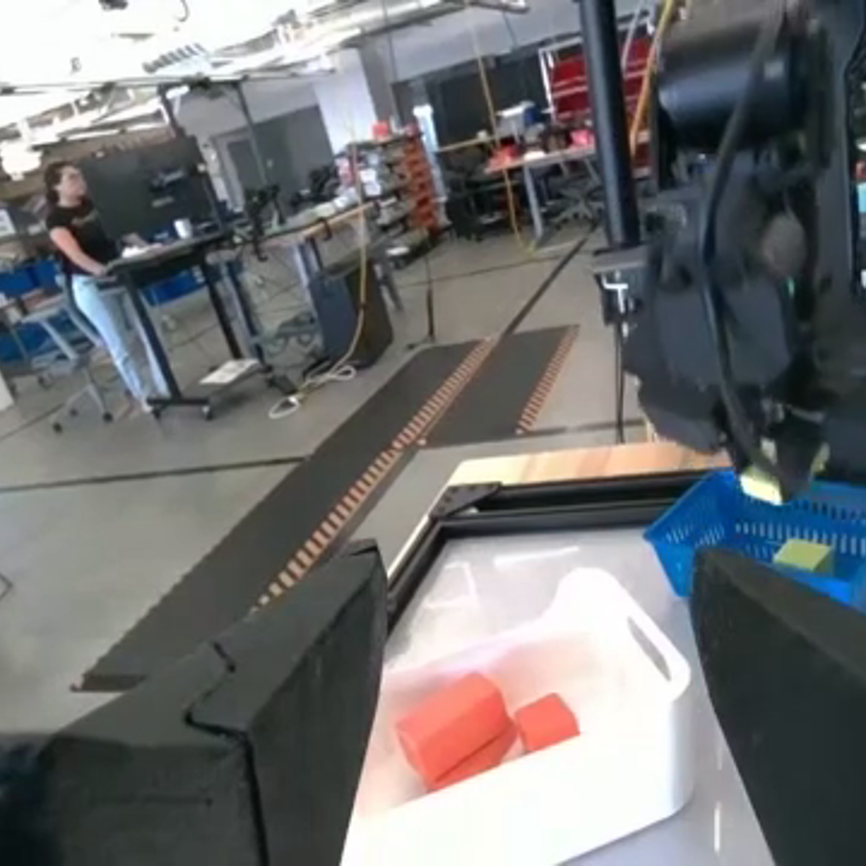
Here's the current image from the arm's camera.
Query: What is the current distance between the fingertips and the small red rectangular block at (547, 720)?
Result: 38.3 cm
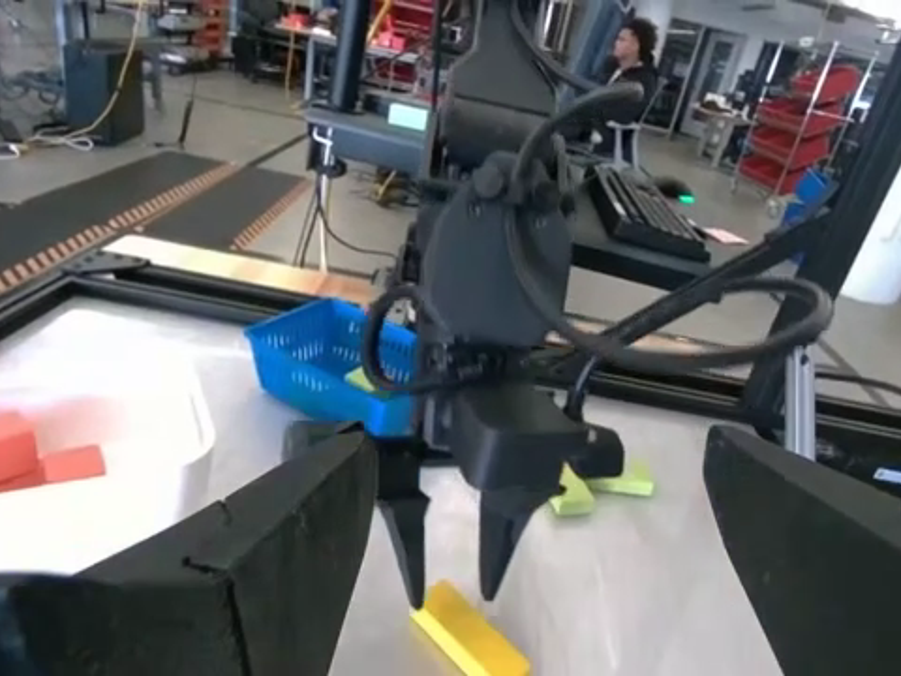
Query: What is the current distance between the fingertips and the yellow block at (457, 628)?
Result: 27.9 cm
